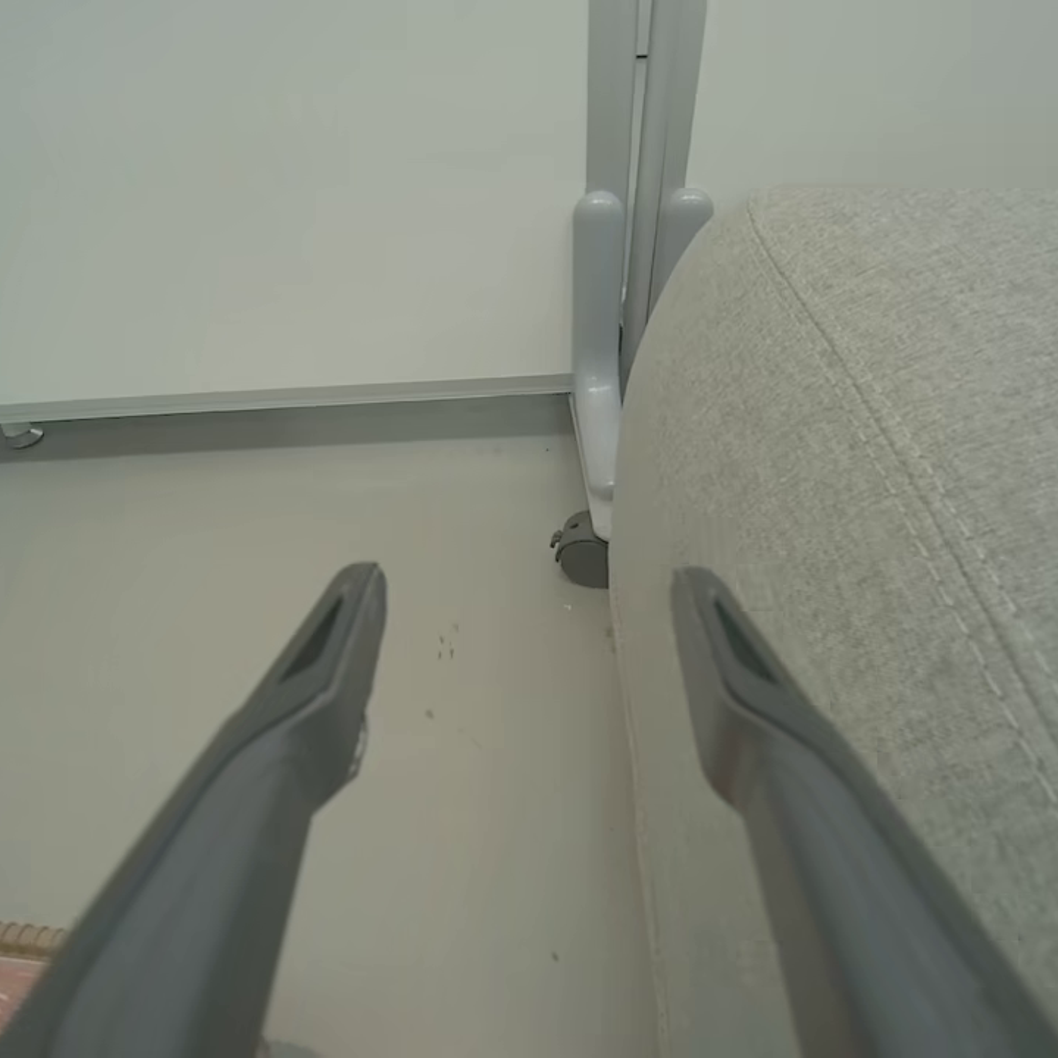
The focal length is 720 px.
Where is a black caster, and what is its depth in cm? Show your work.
Position in the image: (576, 553)
Opposite edges: (579, 513), (579, 585)
Apparent size = 585 - 513 = 72 px
Actual size ~ 5.6 cm
Distance from the camera = focal length * actual size / apparent size = 720 * 5.6 / 72 = 56.0 cm
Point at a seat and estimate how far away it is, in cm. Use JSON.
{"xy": [1030, 515], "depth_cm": 13.9}
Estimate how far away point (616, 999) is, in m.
0.364
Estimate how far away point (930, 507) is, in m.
0.153
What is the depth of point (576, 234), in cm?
55.8
